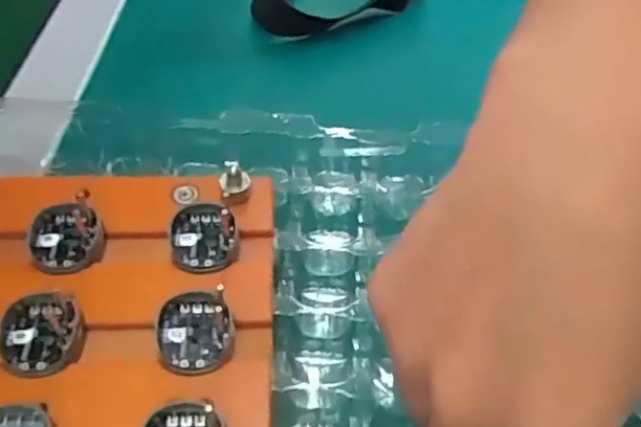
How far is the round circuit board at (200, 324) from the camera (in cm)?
23.0
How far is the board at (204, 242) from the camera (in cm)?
25.4
